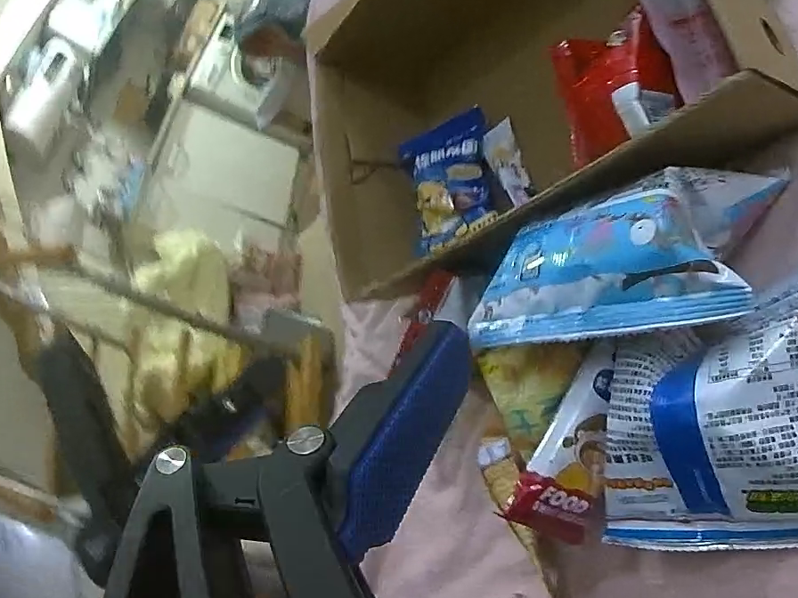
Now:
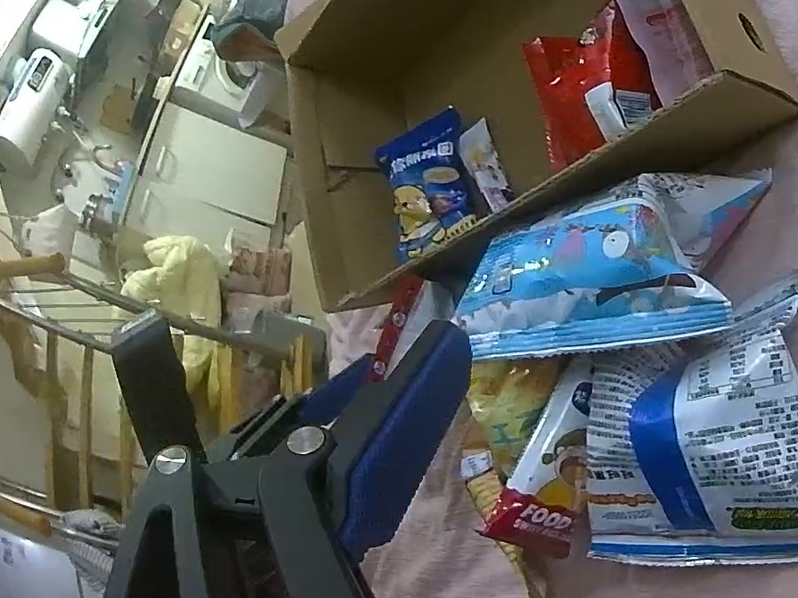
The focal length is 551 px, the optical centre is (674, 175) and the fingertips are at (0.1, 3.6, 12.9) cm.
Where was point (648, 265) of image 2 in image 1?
[674, 252]
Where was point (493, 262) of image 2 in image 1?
[521, 251]
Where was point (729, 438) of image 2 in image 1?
[747, 420]
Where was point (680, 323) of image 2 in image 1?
[703, 307]
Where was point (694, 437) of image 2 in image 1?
[713, 418]
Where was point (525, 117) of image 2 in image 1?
[550, 116]
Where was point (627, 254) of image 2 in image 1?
[654, 241]
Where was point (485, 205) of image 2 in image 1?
[508, 201]
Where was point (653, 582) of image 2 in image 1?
[665, 567]
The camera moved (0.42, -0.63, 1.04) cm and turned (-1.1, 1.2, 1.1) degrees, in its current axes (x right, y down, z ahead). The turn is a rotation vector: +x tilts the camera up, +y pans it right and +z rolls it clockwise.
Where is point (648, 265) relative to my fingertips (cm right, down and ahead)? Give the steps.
In image 1: (674, 252)
Lens distortion: small
With the camera's turn undone = (674, 252) rotated by (1.1, -1.2, -1.1) degrees = (664, 241)
Disparity in y = 241 − 265 = -24 px
Pixels from centre = 241 − 175 = 66 px
Depth = (focal length × move down − pixels from centre × move ahead) / disparity = (551 × (-0.63) − 66 × 1.04) / (-24) = (-347.13 − 68.64) / (-24) = -415.77 / (-24) = 17.3 cm
Right of the camera = (x − centre x) × depth / focal length = (648 − 674) × 17.3 / 551 = -0.8 cm
Down from the camera = (y − centre y) × depth / focal length = (265 − 175) × 17.3 / 551 = 2.8 cm
From the fingertips = (right, down, depth) − fingertips = (-0.8, 2.8, 17.3) − (0.1, 3.6, 12.9) = (-0.9, -0.8, 4.4) cm
Between the fingers? no
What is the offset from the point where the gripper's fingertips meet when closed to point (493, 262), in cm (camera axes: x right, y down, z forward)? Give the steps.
In image 1: (521, 251)
Lens distortion: too large to triangulate
Depth ≈ 20.0 cm
Right of the camera ≈ -6.9 cm
Down from the camera ≈ 3.4 cm
From the fingertips = (right, down, depth) − fingertips = (-6.9, 3.4, 20.0) − (0.1, 3.6, 12.9) = (-7.0, -0.2, 7.1) cm
Between the fingers? no
